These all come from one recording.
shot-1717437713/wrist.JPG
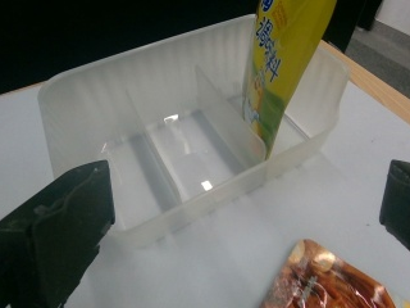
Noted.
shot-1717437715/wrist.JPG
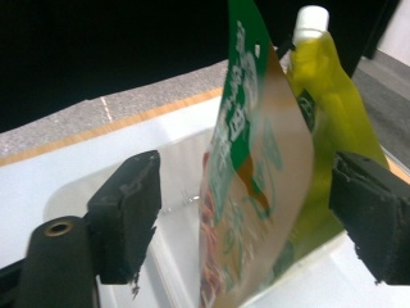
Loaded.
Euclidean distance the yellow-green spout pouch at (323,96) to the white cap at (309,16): 2.3 in
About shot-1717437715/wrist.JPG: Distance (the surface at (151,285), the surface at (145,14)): 42.6 in
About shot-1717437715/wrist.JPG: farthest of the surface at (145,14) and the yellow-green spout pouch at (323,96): The surface at (145,14)
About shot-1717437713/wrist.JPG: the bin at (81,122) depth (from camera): 10.7 in
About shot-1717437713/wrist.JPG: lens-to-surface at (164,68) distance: 11.1 in
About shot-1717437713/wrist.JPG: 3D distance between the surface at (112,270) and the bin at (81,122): 5.4 in
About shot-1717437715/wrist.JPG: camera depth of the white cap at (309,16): 6.6 in
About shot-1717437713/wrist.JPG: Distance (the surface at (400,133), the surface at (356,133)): 1.9 in
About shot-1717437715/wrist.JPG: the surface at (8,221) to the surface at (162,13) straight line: 40.3 in
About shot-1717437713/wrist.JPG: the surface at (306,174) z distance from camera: 10.6 in
